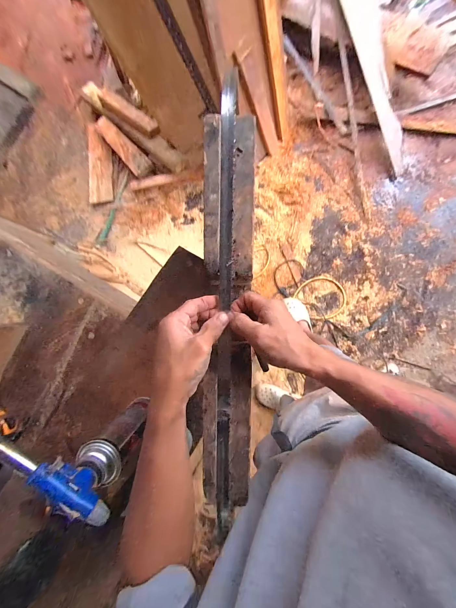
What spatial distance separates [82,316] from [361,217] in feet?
4.408

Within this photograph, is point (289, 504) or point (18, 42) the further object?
point (18, 42)

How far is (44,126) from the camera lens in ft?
4.829

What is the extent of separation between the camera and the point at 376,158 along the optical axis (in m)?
1.279

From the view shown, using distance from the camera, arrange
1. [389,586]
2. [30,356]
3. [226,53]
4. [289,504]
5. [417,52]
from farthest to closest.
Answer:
[417,52], [226,53], [30,356], [289,504], [389,586]

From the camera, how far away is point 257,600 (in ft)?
0.743

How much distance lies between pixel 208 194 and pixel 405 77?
1.607 m

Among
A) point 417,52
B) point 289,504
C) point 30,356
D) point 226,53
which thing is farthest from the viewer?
point 417,52

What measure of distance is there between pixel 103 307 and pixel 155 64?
1.084 m

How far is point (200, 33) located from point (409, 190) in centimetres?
115.1

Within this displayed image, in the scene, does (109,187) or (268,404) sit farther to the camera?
(109,187)

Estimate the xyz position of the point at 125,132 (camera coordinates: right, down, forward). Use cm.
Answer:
(-56.5, -94.5, 137.4)

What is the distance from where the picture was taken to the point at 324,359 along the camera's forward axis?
295 millimetres

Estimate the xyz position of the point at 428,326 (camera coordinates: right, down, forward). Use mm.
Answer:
(998, 111, 1245)

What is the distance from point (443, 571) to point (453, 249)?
150.8 centimetres

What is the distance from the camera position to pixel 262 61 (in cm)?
97.2

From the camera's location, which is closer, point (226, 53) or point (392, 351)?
point (226, 53)

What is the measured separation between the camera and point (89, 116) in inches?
60.42

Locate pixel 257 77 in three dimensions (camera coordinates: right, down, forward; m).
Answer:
(0.117, -0.911, 1.005)

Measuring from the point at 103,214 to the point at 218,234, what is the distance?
1.385 meters

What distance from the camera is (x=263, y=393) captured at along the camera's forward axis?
1293 millimetres

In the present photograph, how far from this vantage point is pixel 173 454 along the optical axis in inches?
11.65

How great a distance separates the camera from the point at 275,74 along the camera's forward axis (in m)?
1.043
